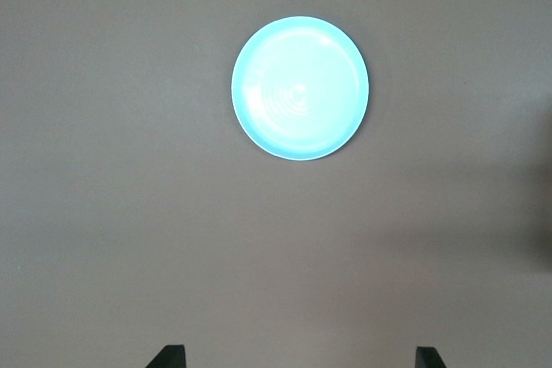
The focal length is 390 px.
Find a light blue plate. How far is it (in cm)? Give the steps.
Position in the image: (300, 78)
Edge pixels: (250, 38), (349, 137)
Size in the image = √((349 - 250)² + (137 - 38)²) = 140 px
True size ≈ 18.5 cm
Depth = focal length × true size / size in the image = 390 × 18.5 / 140 = 51.5 cm
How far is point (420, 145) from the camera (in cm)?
54.6
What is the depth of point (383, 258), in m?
0.587
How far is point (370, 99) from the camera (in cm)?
53.7
